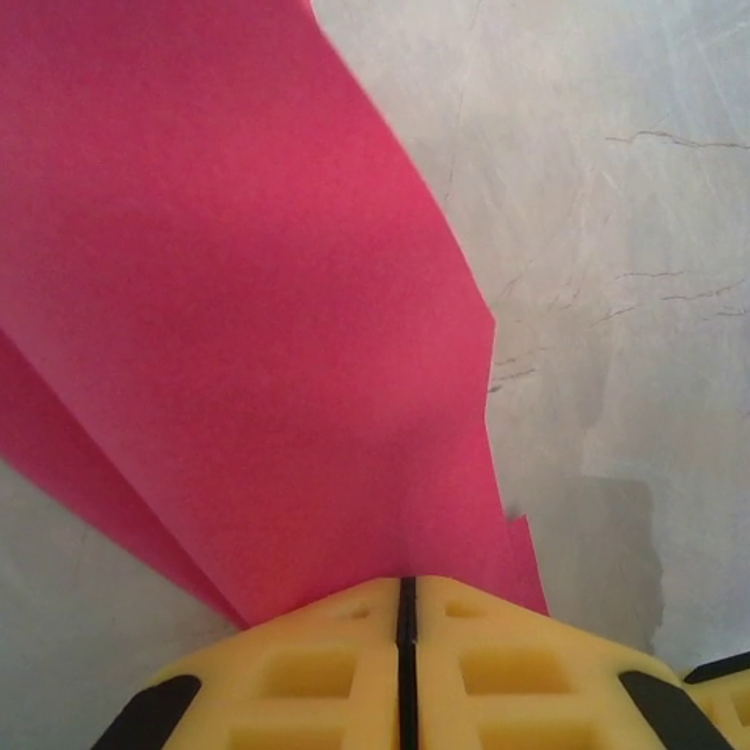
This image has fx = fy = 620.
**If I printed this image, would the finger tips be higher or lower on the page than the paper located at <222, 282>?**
lower

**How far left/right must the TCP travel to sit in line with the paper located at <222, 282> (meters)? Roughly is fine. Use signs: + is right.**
-0.02

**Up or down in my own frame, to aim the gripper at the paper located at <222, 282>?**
up

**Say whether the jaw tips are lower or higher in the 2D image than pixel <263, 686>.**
higher

